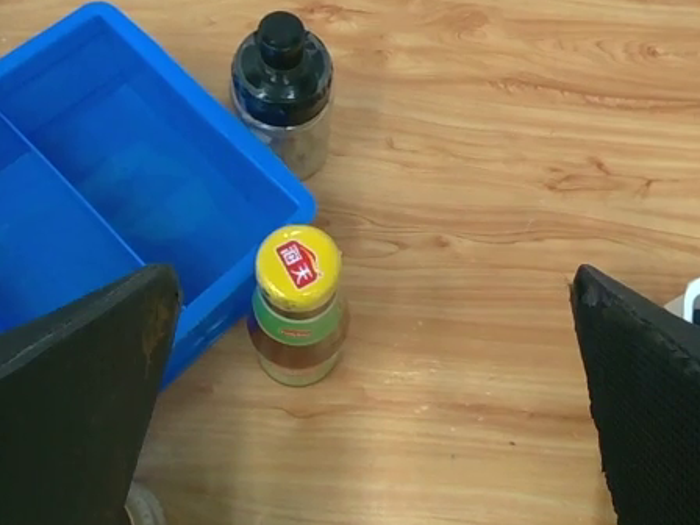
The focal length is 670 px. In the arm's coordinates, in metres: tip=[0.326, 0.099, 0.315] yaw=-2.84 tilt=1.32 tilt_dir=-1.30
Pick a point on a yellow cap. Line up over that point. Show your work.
Yellow cap: at (299, 263)
Spot straight below the gripper: (328, 431)
Gap right in the image ≈ -0.018 m
Gap up in the image ≈ 0.040 m
Image right, in the arm's axes = (cos(yaw), sin(yaw)) = (cos(-2.84), sin(-2.84)) = (-0.955, -0.297)
Image up, in the arm's axes = (-sin(yaw), cos(yaw)) = (0.297, -0.955)
Move = gap right * image right + gap up * image up = -0.018 * (-0.955, -0.297) + 0.040 * (0.297, -0.955) = (0.029, -0.033) m
Goal = tip + move = (0.326, 0.099) + (0.029, -0.033) = (0.355, 0.066) m
Distance to move = sqrt(0.029^2 + (-0.033)^2) = 0.044 m
Lined up before moving (within 0.02 m)? 0.044 >= 0.02, so no
